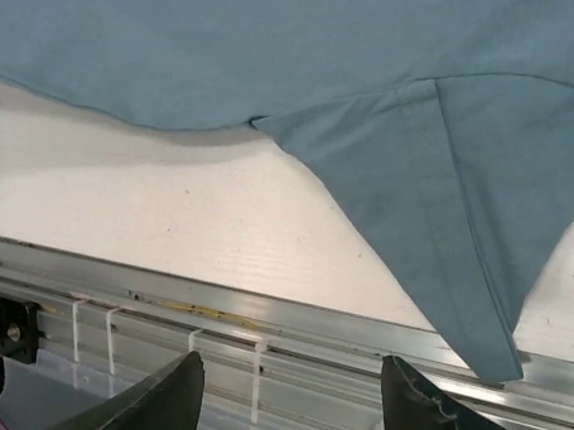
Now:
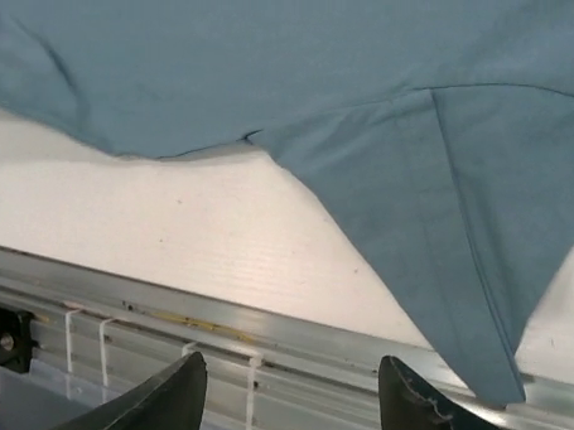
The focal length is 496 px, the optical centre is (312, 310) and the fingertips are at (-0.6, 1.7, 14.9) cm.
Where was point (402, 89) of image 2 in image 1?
[405, 79]
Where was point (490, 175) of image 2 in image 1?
[488, 162]
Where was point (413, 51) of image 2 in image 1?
[415, 42]
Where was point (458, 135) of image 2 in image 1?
[458, 123]
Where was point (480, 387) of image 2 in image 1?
[480, 367]
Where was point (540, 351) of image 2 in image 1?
[537, 329]
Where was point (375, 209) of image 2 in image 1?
[379, 195]
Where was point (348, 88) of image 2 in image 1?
[354, 78]
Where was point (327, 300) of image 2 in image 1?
[331, 285]
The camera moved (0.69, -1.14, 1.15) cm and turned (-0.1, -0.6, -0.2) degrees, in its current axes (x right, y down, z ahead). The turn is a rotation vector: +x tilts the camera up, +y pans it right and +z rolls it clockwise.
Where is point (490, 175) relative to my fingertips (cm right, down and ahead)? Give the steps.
Same point in image 1: (488, 162)
Lens distortion: small
With the camera's turn undone = (488, 162) rotated by (0.1, 0.6, 0.2) degrees = (494, 161)
Disparity in y = 161 - 175 = -14 px
Pixels from centre = 161 - 310 = -149 px
Depth = (focal length × move down - pixels from centre × move ahead) / disparity = (496 × (-1.14) - (-149) × 1.15) / (-14) = (-565.44 - (-171.35)) / (-14) = -394.09 / (-14) = 28.1 cm
Right of the camera = (x - centre x) × depth / focal length = (490 - 312) × 28.1 / 496 = 10.1 cm
Down from the camera = (y - centre y) × depth / focal length = (175 - 310) × 28.1 / 496 = -7.6 cm
Offset = (right, down, depth) - fingertips = (10.1, -7.6, 28.1) - (-0.6, 1.7, 14.9) = (10.7, -9.3, 13.2) cm
Would closing now pinch that exact spot? no
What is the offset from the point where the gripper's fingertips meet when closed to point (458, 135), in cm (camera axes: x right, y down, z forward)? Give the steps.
Same point in image 1: (458, 123)
Lens distortion: small
With the camera's turn undone = (458, 123) rotated by (0.1, 0.6, 0.2) degrees = (464, 122)
Disparity in y = 122 - 135 = -13 px
Pixels from centre = 122 - 310 = -188 px
Depth = (focal length × move down - pixels from centre × move ahead) / disparity = (496 × (-1.14) - (-188) × 1.15) / (-13) = (-565.44 - (-216.2)) / (-13) = -349.24 / (-13) = 26.9 cm
Right of the camera = (x - centre x) × depth / focal length = (458 - 312) × 26.9 / 496 = 7.9 cm
Down from the camera = (y - centre y) × depth / focal length = (135 - 310) × 26.9 / 496 = -9.5 cm
Offset = (right, down, depth) - fingertips = (7.9, -9.5, 26.9) - (-0.6, 1.7, 14.9) = (8.5, -11.2, 12.0) cm
Would closing now pinch that exact spot? no
